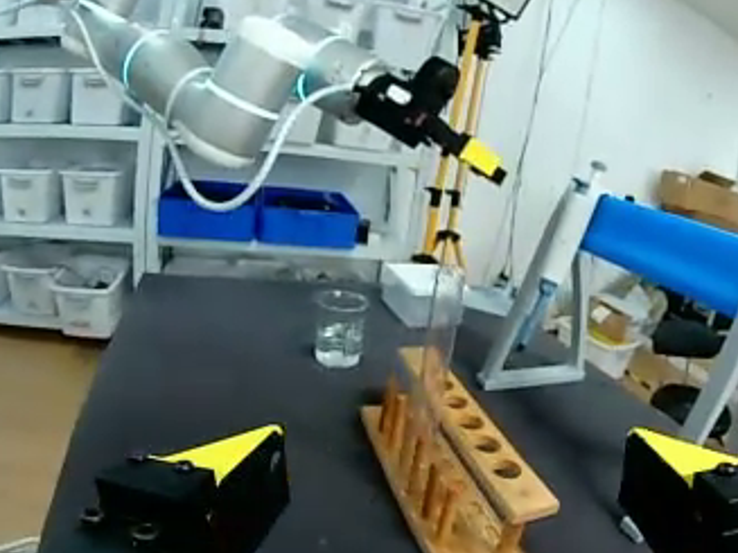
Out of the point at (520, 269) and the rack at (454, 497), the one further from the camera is the point at (520, 269).
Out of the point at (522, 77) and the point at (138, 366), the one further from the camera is the point at (522, 77).
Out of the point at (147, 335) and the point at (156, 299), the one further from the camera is the point at (156, 299).
